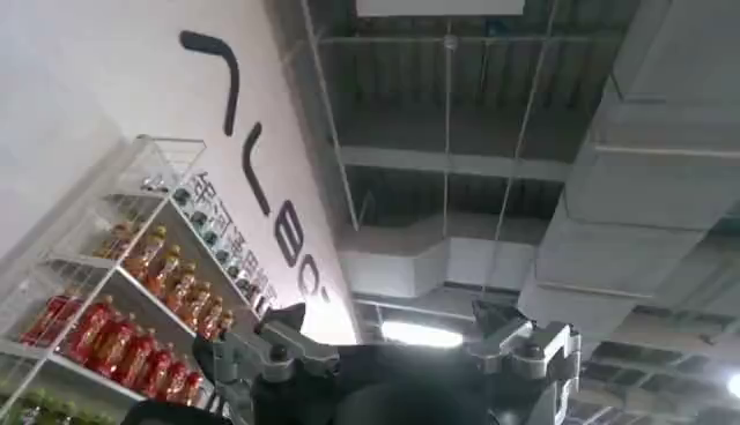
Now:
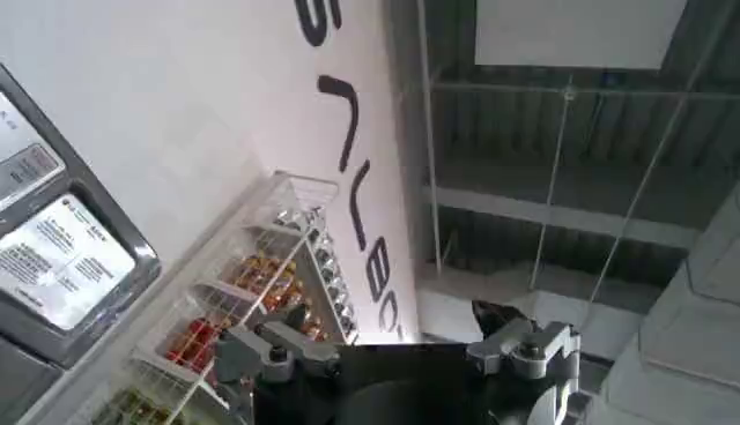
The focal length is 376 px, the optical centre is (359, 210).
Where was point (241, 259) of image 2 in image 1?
[104, 229]
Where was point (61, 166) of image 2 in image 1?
out of view
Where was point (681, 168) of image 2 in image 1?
[557, 109]
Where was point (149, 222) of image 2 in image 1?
out of view
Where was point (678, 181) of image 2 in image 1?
[554, 121]
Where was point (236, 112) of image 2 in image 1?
[72, 66]
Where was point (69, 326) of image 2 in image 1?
out of view
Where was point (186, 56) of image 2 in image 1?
out of view
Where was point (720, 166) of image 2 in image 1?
[586, 105]
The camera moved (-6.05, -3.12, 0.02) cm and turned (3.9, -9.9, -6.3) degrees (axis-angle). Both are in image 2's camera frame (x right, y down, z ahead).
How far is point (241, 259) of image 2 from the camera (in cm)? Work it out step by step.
Same point in image 1: (104, 229)
Lens distortion: small
With the camera's turn undone = (104, 229) rotated by (-3.9, 9.9, 6.3) degrees = (187, 230)
Disparity in x = 187 − 241 = -54 px
Pixels from centre = 187 − 359 = -172 px
Depth = (focal length × move right − pixels from centre × move ahead) / disparity = (376 × (-6.05) − (-172) × 0.02) / (-54) = (-2274.8 − (-3.44)) / (-54) = -2271.36 / (-54) = 42.1 cm
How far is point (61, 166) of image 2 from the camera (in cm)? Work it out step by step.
Same point in image 1: out of view, so can't triangulate
Depth by eye ≈ 11.0 cm
